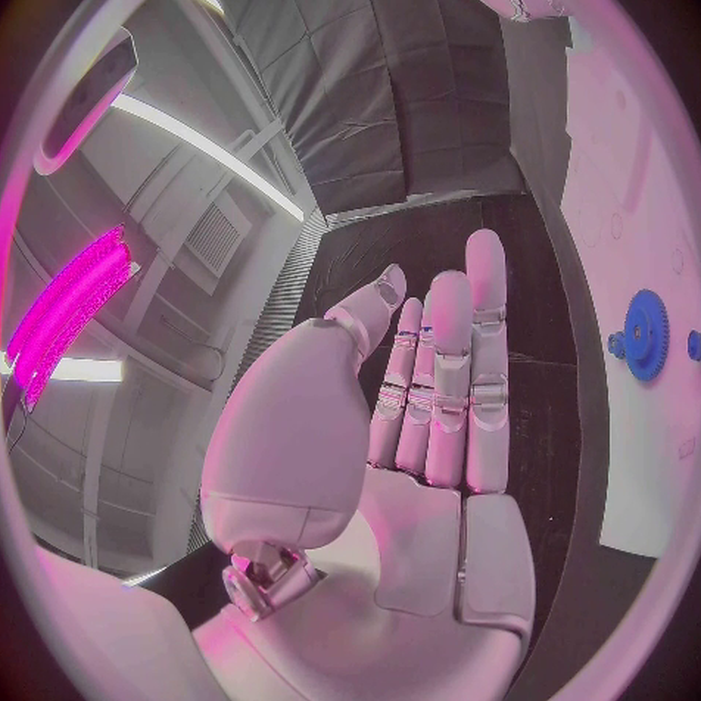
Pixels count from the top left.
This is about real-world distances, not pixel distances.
Euclidean point (208, 229)–point (178, 307)	1.9 feet.
estimated depth of point (259, 336)	4.3 feet.
camera range to point (178, 307)	4.2 feet.
point (208, 229) range from camera	4.5 feet.
distance from camera to point (192, 307)	4.4 feet.
closer to viewer point (335, 146) vs point (205, 248)	Point (335, 146).
